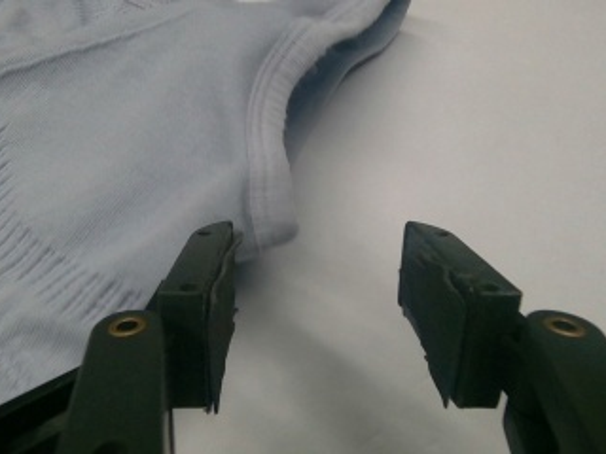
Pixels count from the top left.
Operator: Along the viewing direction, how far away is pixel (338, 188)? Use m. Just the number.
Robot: 0.174
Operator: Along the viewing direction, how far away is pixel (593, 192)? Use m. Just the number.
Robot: 0.173
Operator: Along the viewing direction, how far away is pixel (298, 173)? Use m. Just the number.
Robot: 0.179
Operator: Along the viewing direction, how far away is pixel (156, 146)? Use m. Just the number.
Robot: 0.158
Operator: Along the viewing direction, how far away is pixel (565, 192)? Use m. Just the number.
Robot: 0.173
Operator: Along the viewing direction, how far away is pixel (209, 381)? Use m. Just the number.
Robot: 0.071
